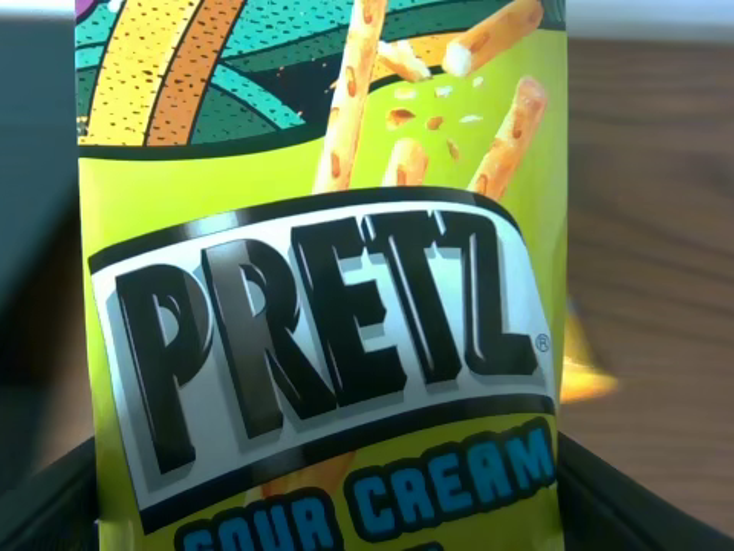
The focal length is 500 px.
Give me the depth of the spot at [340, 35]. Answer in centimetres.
About 6.9cm from the camera.
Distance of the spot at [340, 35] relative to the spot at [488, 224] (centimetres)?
They're about 3.3cm apart.
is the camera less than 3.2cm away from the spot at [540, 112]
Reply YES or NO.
NO
